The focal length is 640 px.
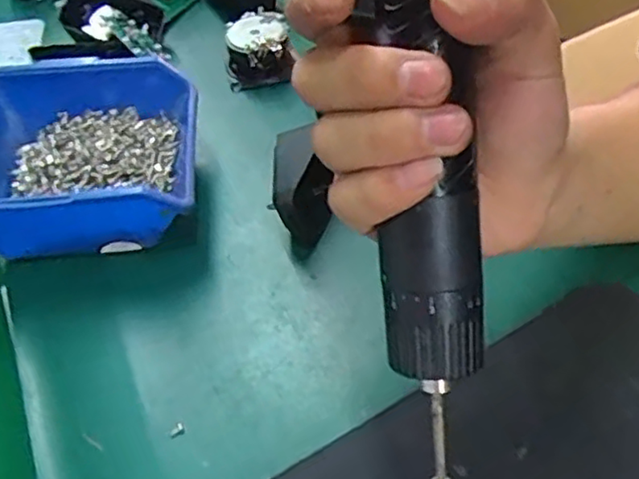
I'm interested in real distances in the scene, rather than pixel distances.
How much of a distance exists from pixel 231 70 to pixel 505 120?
0.300 m

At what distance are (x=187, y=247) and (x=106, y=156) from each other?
0.070 meters

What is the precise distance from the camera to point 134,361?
0.331 m

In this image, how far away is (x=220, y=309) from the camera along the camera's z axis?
346 millimetres

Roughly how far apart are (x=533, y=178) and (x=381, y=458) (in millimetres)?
143

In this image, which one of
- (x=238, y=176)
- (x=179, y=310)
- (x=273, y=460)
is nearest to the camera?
(x=273, y=460)

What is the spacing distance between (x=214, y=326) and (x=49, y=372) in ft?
0.266

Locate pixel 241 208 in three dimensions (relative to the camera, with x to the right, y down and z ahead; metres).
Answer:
(-0.047, -0.019, 0.388)

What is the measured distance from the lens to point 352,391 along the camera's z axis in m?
0.311

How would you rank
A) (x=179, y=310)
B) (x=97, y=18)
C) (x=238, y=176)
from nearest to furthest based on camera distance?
(x=179, y=310) → (x=238, y=176) → (x=97, y=18)

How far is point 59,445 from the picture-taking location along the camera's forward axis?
0.986 feet

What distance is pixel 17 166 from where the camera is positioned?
38.8 cm

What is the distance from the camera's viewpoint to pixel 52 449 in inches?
11.80

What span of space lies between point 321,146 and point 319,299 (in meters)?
0.154

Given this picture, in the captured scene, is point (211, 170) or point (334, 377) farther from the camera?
point (211, 170)

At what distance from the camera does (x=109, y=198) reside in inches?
12.50

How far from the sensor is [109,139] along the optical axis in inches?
14.93

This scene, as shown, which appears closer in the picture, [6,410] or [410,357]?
[410,357]

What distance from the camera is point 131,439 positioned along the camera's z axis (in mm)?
305

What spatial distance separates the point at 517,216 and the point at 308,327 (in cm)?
14.1

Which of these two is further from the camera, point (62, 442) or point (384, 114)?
point (62, 442)

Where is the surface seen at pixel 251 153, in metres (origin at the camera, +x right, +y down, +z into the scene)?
(-0.044, -0.056, 0.418)

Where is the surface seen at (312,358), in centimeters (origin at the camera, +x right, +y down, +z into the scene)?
(-0.3, 5.9, 32.5)
